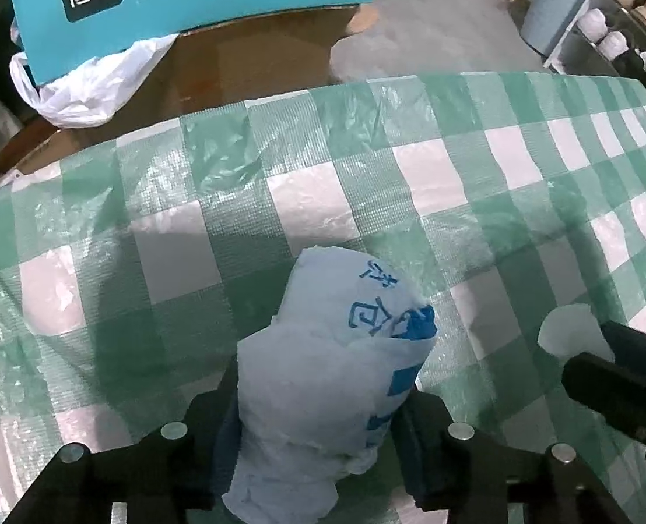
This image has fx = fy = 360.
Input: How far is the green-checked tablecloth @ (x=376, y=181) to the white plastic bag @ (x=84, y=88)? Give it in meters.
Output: Around 0.268 meters
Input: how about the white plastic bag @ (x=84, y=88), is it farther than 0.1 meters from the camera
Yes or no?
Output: Yes
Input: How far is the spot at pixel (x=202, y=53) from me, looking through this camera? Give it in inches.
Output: Around 11.6 inches
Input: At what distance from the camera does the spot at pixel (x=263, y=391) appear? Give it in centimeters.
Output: Around 8.3 centimeters
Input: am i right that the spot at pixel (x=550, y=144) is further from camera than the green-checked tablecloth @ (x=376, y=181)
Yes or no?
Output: Yes
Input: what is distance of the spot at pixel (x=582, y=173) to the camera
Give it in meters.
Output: Around 0.182 meters
